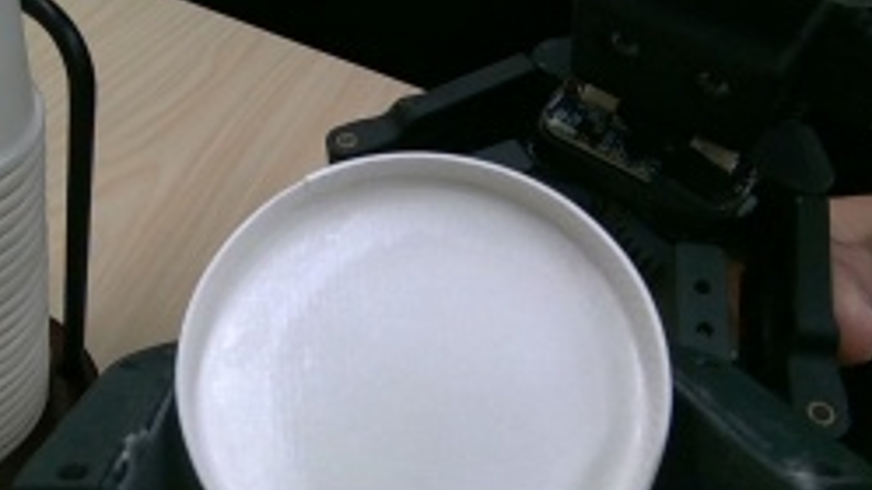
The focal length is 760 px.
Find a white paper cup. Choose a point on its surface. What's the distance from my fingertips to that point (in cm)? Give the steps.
Where the fingertips would meet: at (405, 397), depth ≈ 11.4 cm
White paper cup: at (425, 362), depth ≈ 8.2 cm
Forward = object depth − fingertip depth = 8.2 − 11.4 = -3.2 cm
Right of the fingertips ≈ -0.1 cm
Down from the fingertips ≈ -0.6 cm
Total distance = √(forward² + right² + down²) = √((-3.2)² + (-0.1)² + (-0.6)²) = 3.3 cm
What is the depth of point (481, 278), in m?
0.085
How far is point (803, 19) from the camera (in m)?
0.136
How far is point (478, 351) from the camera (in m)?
0.082
